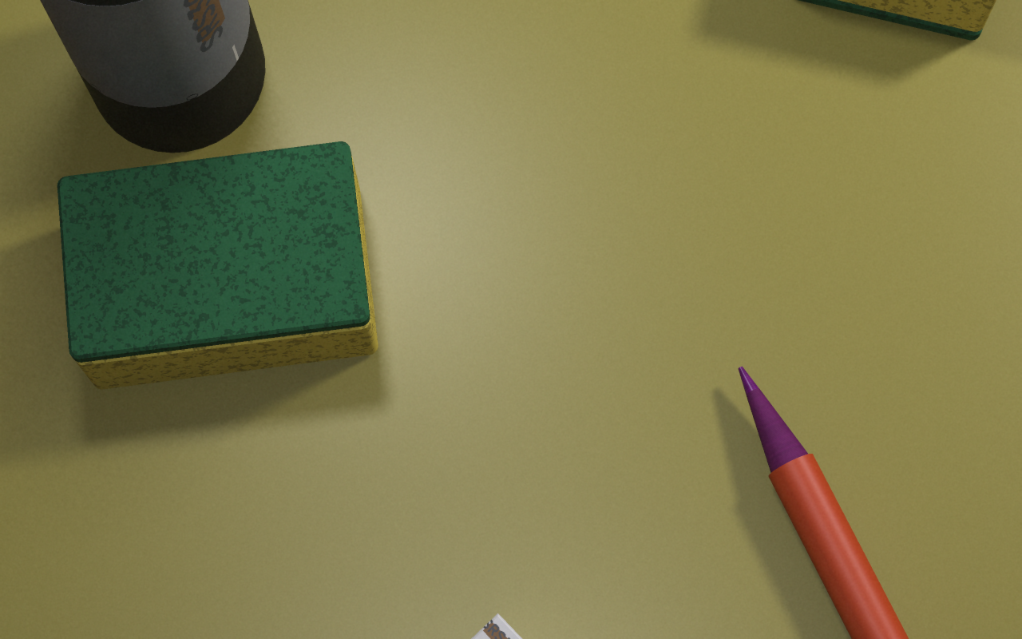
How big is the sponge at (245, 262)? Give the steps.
Real size: about 9.4 cm
Opposite edges: (64, 285), (365, 247)
Apparent size = sqrt((365 - 64)^2 + (285 - 247)^2) = 303 px
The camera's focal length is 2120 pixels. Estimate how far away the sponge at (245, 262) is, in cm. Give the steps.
Distance = focal length * real size / apparent size = 2120 * 9.4 / 303 = 65.8 cm
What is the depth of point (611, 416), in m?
0.686
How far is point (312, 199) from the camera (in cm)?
66.7
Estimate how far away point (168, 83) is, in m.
0.661
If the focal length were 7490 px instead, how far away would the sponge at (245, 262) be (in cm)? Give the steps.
Distance = focal length * real size / apparent size = 7490 * 9.4 / 303 = 232.4 cm
